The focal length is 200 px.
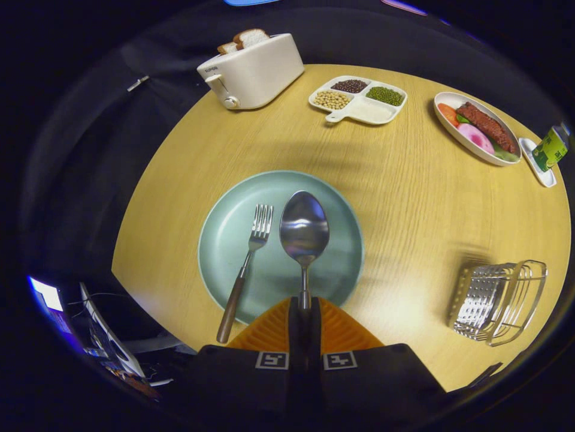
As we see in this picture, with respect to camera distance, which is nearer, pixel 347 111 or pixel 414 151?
pixel 414 151

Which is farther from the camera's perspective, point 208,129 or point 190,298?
point 208,129

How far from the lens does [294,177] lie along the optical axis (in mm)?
237

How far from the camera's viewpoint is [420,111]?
0.25 meters

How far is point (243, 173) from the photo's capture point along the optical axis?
29.4cm

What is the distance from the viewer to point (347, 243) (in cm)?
20.6

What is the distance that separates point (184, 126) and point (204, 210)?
12.68 inches

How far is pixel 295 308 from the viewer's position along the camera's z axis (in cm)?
11.8

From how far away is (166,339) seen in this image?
0.80m

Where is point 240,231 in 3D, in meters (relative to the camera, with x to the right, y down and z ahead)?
(-0.061, 0.023, 0.250)

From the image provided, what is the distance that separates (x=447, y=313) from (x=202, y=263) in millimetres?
323

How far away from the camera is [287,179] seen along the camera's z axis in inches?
9.54

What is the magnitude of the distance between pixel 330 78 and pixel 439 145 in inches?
11.90

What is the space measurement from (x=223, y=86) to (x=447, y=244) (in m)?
0.47

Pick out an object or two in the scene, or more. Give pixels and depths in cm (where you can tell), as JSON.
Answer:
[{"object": "pale green plate", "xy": [225, 234], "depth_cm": 25.3}, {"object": "wire cutlery holder", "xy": [496, 301]}, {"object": "white toaster", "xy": [251, 75]}, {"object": "fork", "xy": [259, 233], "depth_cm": 24.3}, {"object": "spoon", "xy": [303, 231]}, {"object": "small green bottle", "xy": [550, 150]}]

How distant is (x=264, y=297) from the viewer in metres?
0.22

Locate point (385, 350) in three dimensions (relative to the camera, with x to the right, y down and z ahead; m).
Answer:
(0.041, 0.067, 0.058)
